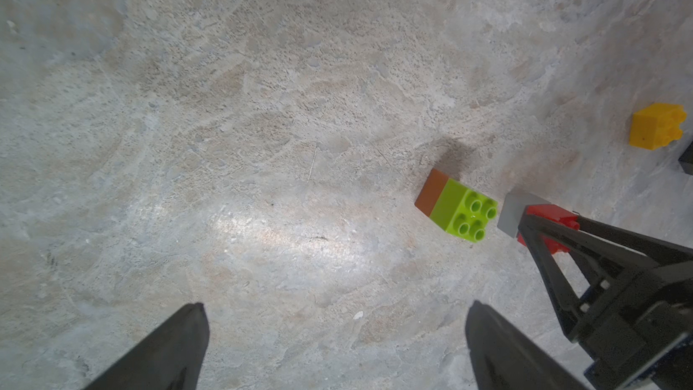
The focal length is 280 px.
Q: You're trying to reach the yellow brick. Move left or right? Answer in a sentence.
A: Horizontally, the yellow brick is offset from the gripper to the right.
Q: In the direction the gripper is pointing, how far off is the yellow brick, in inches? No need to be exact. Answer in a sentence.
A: In the pointing direction, the distance still to close between the jaws and the yellow brick is 7 in.
